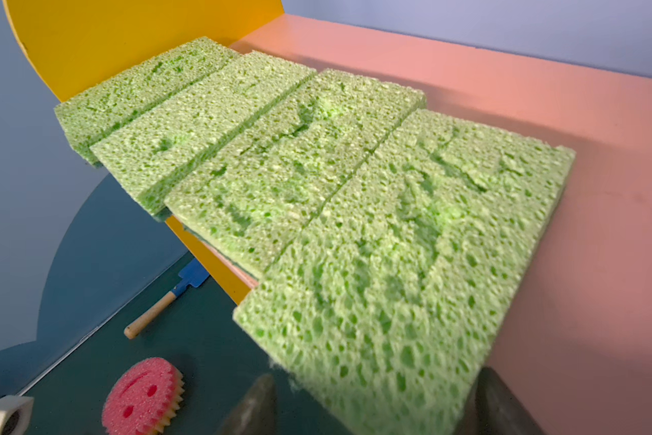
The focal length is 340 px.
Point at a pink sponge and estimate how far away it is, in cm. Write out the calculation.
Position in the image: (141, 404)
Edge pixels: (114, 386), (170, 420)
Size in pixels = √((170 − 114)² + (420 − 386)²) = 66 px
True size ≈ 10.2 cm
Distance from the camera = focal length × true size / size in pixels = 340 × 10.2 / 66 = 52.5 cm
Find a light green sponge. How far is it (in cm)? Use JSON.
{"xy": [374, 309], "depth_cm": 10.1}
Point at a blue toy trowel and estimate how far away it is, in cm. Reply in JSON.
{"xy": [192, 275], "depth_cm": 67.3}
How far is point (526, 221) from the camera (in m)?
0.114
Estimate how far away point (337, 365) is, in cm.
9.3
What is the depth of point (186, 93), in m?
0.214
